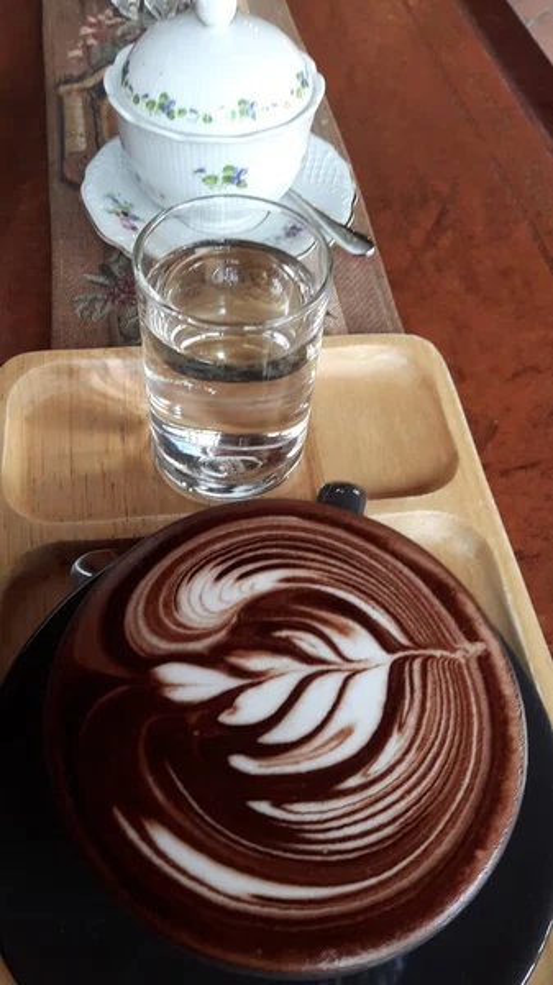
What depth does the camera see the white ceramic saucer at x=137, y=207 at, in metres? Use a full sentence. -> The white ceramic saucer at x=137, y=207 appears at a camera distance of 0.725 m.
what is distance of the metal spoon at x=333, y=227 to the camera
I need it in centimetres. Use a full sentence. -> Looking through the camera, the metal spoon at x=333, y=227 is about 70.6 cm away.
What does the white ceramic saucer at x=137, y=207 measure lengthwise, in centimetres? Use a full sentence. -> Measured along its longest side, the white ceramic saucer at x=137, y=207 is about 14.6 cm.
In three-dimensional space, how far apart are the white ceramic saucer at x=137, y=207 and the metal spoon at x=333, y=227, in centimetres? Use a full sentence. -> The Euclidean distance from the white ceramic saucer at x=137, y=207 to the metal spoon at x=333, y=227 measures 10.7 cm.
